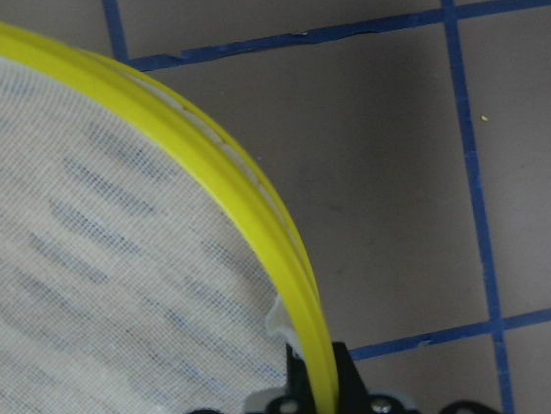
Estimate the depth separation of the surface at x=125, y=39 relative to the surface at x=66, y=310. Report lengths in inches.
5.9 in.

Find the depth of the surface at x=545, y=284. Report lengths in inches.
13.6 in.

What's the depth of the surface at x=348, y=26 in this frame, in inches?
12.5 in.

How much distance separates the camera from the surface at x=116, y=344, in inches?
6.4 in.

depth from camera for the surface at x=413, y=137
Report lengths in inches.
12.9 in.

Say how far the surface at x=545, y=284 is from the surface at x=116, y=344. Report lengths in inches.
12.7 in.

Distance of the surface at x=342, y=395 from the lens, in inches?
4.9 in.

